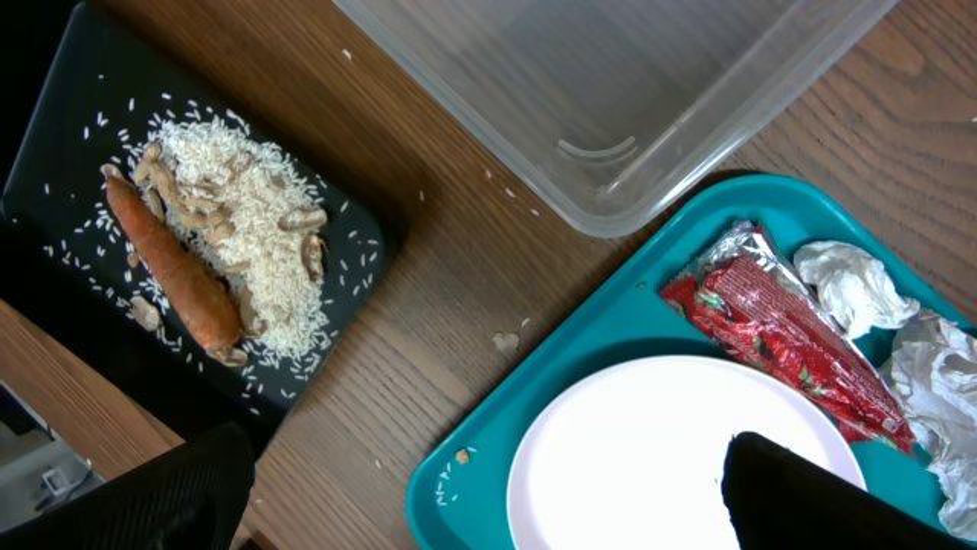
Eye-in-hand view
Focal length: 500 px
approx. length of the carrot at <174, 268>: 14.0 centimeters
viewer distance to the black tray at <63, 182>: 32.3 centimeters
